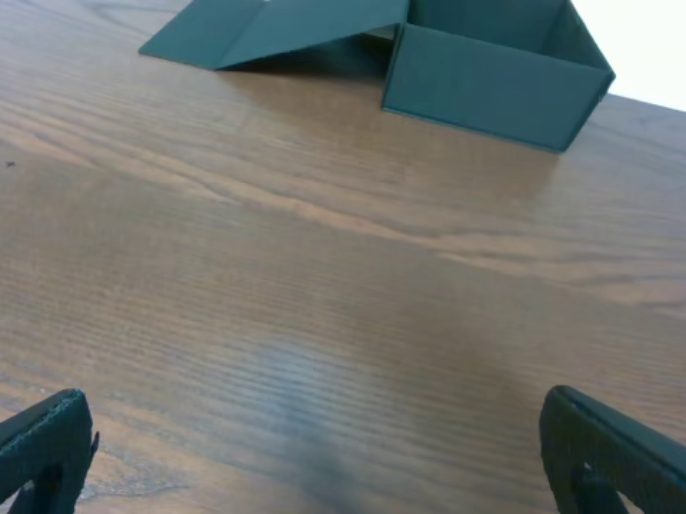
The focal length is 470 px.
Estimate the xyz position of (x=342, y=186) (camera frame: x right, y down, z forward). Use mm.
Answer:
(-1, -54, 352)

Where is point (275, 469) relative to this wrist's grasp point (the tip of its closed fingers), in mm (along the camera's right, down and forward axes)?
(-23, 61, 113)

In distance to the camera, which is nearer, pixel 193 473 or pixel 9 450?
pixel 9 450

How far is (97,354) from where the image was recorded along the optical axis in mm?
224

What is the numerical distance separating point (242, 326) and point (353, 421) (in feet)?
0.256

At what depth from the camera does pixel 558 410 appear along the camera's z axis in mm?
89

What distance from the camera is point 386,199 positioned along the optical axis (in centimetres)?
35.2

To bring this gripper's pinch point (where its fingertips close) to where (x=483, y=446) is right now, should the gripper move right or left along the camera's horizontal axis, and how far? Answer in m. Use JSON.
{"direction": "right", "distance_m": 0.077}

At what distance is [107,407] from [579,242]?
338mm

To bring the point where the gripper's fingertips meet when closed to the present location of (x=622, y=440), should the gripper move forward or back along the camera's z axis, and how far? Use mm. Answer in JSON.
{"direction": "back", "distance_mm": 22}

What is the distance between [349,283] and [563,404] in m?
0.205

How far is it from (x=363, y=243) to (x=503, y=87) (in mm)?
208

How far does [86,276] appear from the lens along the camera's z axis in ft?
0.829

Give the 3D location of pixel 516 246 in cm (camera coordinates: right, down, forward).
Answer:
(12.5, -0.8, 34.6)

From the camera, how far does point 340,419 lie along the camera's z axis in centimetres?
23.0

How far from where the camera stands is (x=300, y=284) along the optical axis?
280 millimetres

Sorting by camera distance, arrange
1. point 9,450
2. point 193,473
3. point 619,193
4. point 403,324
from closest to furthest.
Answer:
point 9,450 < point 193,473 < point 403,324 < point 619,193

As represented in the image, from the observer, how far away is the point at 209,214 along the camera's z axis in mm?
304

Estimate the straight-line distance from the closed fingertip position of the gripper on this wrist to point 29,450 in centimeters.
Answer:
5.0

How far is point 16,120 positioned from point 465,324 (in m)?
0.351

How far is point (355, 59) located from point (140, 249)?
0.340 meters

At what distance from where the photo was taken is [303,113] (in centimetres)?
41.1

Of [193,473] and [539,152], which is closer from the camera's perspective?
[193,473]

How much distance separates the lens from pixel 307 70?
466 mm

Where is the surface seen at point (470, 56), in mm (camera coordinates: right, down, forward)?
(106, -168, 395)

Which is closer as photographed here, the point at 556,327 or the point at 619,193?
the point at 556,327

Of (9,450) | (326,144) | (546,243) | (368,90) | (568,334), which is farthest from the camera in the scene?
(368,90)
